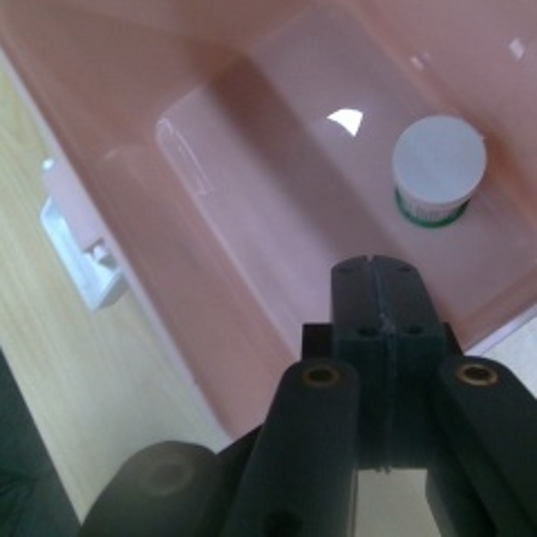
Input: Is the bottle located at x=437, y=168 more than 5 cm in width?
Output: No
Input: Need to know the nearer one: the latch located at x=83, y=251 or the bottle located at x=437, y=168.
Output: The latch
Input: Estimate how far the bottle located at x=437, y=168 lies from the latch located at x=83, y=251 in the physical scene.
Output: 143 mm
